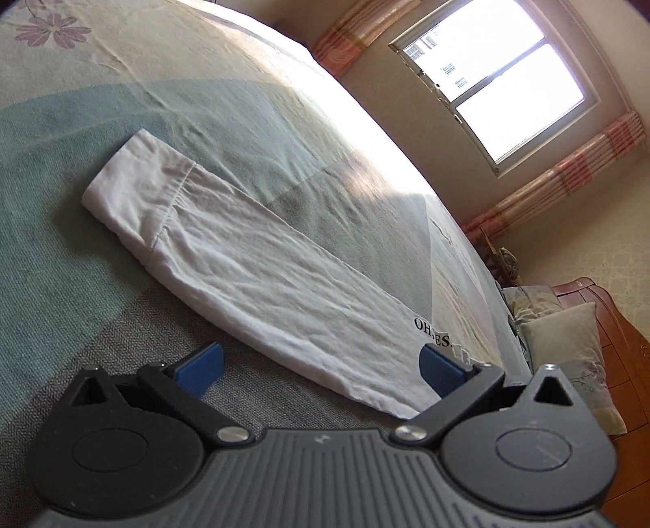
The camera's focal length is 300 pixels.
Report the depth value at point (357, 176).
~46.1 centimeters
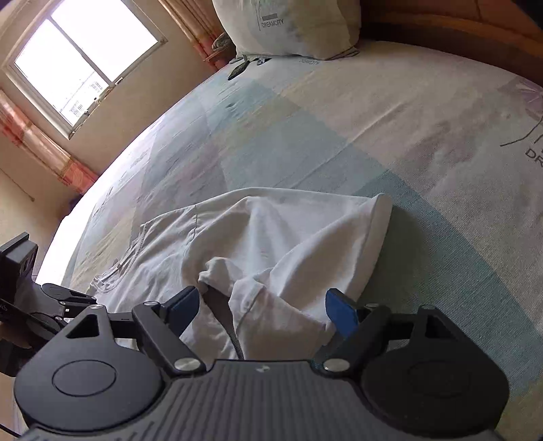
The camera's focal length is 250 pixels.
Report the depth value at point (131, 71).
~178.6 centimeters
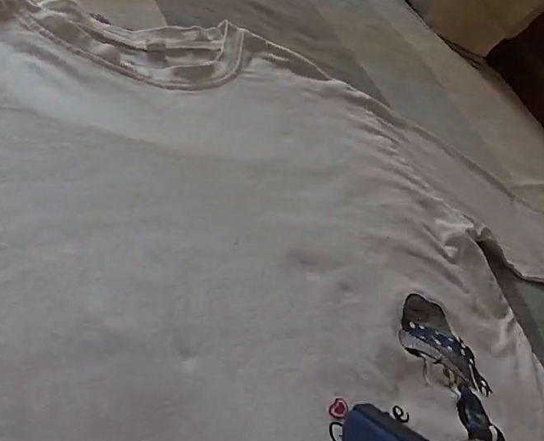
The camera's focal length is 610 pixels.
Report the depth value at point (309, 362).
~30.2 centimeters
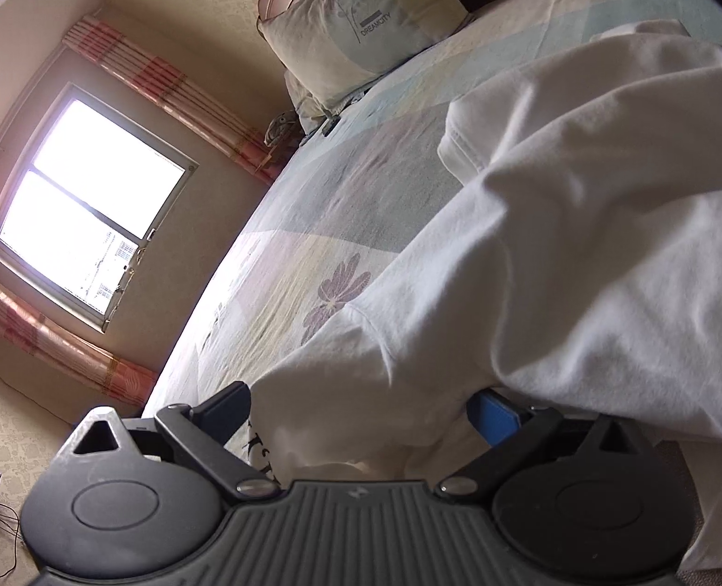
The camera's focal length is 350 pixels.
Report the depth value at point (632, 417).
~7.1 centimeters
